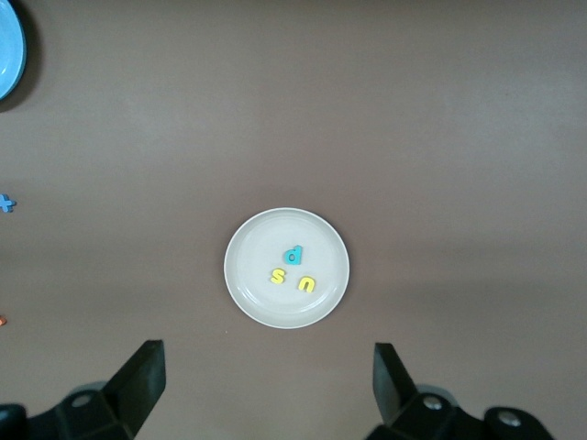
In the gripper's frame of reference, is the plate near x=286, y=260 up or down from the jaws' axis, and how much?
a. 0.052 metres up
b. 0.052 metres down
b.

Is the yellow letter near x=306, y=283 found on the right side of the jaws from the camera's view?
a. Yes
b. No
a.

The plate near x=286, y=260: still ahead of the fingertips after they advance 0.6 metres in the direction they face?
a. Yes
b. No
b.

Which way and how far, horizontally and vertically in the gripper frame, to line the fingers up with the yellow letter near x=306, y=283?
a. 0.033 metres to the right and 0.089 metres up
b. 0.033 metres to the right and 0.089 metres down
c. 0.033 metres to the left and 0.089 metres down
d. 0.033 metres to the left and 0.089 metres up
b.

